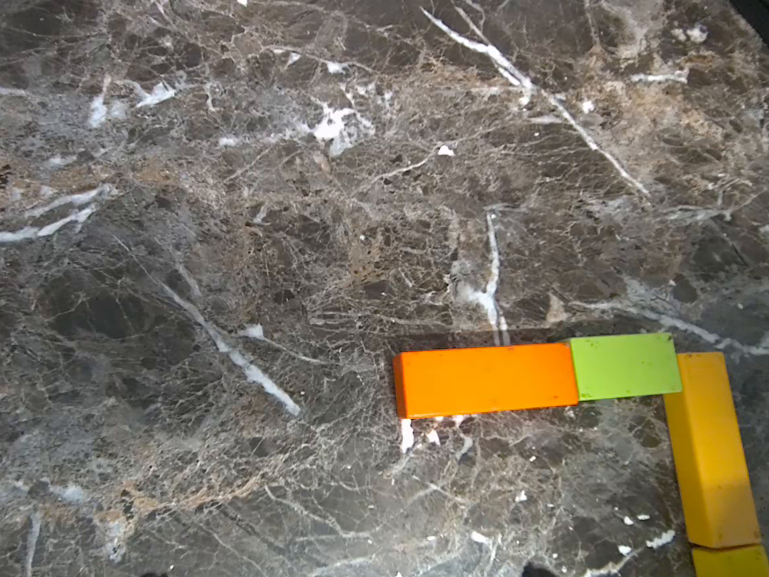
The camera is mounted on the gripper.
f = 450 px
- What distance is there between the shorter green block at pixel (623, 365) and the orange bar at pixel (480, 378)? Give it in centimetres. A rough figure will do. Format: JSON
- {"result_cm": 8}
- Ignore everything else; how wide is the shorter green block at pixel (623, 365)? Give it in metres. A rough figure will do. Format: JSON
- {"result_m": 0.03}
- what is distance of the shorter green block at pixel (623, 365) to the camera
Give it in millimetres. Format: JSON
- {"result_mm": 228}
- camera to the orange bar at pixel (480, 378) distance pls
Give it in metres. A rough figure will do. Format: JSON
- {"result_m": 0.21}
